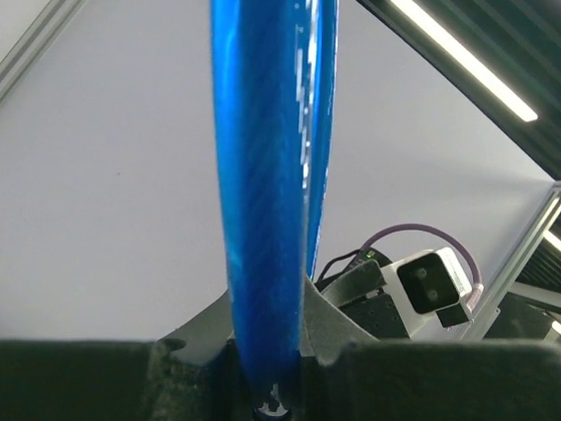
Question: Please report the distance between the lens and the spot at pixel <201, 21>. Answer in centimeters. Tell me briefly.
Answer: 76.2 centimetres.

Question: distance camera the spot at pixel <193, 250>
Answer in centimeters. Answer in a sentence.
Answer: I'd say 76.9 centimetres.

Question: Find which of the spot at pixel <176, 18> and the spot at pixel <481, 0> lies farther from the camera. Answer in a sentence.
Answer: The spot at pixel <481, 0> lies farther out.

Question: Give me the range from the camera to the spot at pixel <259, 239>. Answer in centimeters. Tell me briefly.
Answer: 6.3 centimetres.

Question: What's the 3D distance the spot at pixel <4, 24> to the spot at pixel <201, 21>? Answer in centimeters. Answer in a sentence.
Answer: They're about 33.2 centimetres apart.

